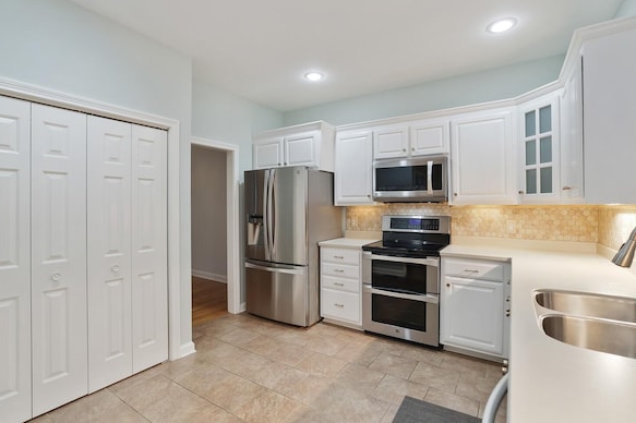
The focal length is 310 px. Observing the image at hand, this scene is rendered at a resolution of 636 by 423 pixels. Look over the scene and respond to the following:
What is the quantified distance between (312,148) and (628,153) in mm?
2706

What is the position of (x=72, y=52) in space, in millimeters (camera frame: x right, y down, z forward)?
(-1682, -1088, 2111)

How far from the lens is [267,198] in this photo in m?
3.53

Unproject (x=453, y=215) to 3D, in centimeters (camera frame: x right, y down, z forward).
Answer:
(146, 4, 330)

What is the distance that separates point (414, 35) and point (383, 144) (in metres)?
1.13

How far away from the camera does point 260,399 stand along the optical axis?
217cm

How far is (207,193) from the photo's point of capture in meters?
5.89

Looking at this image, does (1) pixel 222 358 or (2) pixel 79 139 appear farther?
(1) pixel 222 358

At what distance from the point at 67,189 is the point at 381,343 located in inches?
114

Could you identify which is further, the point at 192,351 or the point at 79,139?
the point at 192,351

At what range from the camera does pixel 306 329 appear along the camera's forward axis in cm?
337

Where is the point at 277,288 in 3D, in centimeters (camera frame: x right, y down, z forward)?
(-46, 87, 350)

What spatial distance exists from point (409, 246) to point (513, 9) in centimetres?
211

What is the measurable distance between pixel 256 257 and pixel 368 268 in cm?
133

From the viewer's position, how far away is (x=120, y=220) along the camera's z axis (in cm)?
237

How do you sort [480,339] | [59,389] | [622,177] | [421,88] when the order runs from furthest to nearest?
[421,88], [480,339], [59,389], [622,177]

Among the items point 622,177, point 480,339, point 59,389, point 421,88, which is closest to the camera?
point 622,177

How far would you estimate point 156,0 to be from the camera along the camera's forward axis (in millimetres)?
2077

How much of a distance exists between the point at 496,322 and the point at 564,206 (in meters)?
1.23

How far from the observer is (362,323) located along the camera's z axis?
3232mm

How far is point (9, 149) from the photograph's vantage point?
1869mm

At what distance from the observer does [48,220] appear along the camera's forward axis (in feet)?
6.65

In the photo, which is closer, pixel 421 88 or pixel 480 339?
pixel 480 339
